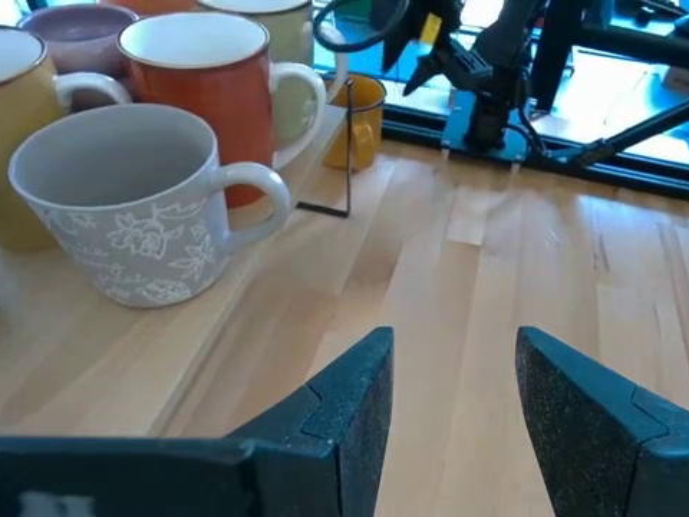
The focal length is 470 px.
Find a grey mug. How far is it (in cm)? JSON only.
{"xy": [121, 180], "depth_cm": 28.9}
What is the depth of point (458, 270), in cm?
55.5
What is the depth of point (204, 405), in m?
0.412
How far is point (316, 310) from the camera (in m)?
0.494
